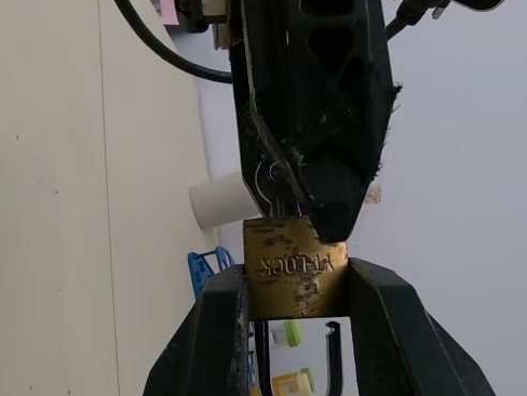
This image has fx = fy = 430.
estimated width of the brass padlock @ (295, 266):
2.3 cm
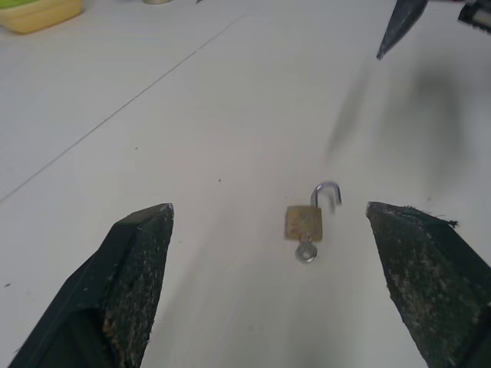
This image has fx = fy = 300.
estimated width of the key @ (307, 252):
1.3 cm
